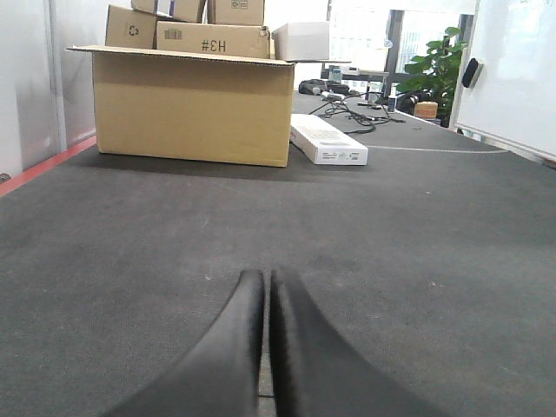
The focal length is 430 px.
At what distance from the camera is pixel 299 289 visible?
10.9 centimetres

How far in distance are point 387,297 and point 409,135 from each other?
1.245 m

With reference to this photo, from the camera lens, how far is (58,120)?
1.051m

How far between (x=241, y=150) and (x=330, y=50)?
0.300m

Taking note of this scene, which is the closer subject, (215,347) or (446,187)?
(215,347)

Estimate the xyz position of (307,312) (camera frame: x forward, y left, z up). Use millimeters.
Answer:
(95, -9, -27)

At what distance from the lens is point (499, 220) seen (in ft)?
2.544

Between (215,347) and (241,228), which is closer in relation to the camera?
(215,347)

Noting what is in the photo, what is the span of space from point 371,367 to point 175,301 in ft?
1.333

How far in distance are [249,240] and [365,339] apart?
0.801ft

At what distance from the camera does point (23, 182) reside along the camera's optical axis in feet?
2.629

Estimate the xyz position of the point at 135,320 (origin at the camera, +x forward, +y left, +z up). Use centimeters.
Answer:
(41.7, 12.9, -12.6)

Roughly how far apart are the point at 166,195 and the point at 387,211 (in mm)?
400

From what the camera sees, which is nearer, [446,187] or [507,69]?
[446,187]

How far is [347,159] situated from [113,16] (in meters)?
0.640

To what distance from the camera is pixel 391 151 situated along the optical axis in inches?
51.98

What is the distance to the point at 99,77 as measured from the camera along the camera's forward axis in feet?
3.115

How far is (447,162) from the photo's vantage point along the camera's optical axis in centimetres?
121.9

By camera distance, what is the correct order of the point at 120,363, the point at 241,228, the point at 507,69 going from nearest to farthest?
the point at 120,363
the point at 241,228
the point at 507,69

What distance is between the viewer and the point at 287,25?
86.1 centimetres

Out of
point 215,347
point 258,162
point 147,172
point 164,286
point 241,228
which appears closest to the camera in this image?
point 215,347

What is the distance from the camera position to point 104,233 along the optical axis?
60.3cm

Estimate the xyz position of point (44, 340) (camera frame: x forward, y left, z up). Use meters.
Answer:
(0.380, 0.197, -0.133)
